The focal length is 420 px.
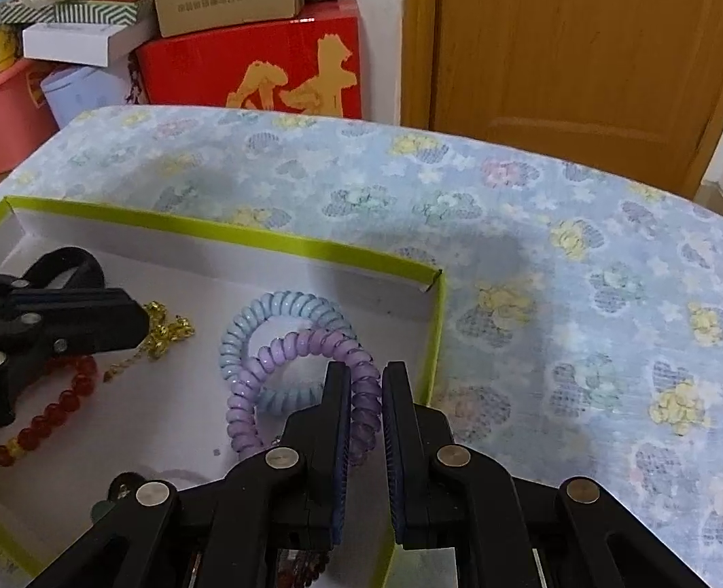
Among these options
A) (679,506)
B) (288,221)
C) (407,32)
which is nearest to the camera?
(679,506)

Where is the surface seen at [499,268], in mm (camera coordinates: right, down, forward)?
(65, -11, 189)

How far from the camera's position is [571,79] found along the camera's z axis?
740 mm

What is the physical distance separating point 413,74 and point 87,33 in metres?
0.633

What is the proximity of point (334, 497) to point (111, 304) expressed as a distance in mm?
105

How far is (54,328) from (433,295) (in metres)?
0.130

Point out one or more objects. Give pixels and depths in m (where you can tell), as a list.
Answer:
- blue coil hair tie [256, 320]
- purple coil hair tie [256, 391]
- tablecloth [603, 304]: 0.173 m
- gold chain [163, 334]
- red bead bracelet [52, 416]

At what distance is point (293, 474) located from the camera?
0.075 m

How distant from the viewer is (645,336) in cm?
16.0

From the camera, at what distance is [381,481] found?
0.429ft

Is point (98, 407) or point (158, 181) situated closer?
point (98, 407)

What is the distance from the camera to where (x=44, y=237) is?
210mm

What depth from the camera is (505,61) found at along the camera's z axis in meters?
0.724

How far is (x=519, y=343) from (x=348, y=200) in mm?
117

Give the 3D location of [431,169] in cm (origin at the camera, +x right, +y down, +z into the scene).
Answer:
(4.2, -7.4, 23.9)

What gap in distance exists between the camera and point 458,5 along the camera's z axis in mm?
637

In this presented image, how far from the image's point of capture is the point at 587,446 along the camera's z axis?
133 millimetres
